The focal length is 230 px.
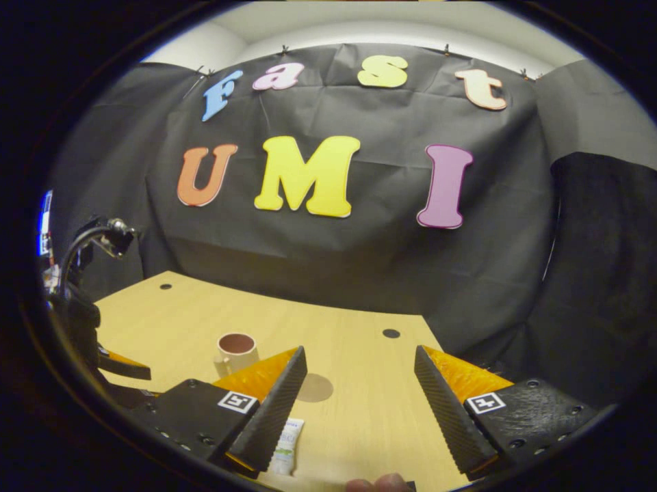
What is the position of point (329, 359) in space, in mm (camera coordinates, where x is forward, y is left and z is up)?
(464, 8, -308)

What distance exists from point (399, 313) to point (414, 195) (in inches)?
19.07

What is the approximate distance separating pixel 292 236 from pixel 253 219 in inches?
6.44

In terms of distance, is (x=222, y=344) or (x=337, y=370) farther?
(x=337, y=370)

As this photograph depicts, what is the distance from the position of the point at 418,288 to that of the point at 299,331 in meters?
0.432

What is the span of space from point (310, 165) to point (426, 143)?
0.397m

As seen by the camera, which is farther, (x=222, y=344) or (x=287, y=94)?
(x=287, y=94)

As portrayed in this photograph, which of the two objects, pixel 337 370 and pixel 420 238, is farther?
pixel 420 238

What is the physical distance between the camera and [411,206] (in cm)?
64.0

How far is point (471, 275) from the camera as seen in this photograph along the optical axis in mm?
630

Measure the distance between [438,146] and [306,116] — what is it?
0.476 m

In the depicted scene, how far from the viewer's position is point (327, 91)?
641mm

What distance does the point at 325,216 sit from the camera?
2.362ft

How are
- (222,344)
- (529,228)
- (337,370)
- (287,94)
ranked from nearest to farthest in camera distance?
(222,344), (337,370), (529,228), (287,94)

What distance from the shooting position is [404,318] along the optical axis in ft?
2.298

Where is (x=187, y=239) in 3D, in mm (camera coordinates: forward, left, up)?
(769, 587, 35)

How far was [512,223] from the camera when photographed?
554 mm

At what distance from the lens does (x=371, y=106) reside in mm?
625

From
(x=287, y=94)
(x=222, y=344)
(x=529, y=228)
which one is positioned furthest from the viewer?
(x=287, y=94)

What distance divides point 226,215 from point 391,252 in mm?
609

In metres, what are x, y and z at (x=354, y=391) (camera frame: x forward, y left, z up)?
(0.351, -0.038, -0.336)

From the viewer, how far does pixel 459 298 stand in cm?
65.2

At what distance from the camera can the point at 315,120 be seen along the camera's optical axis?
26.16 inches
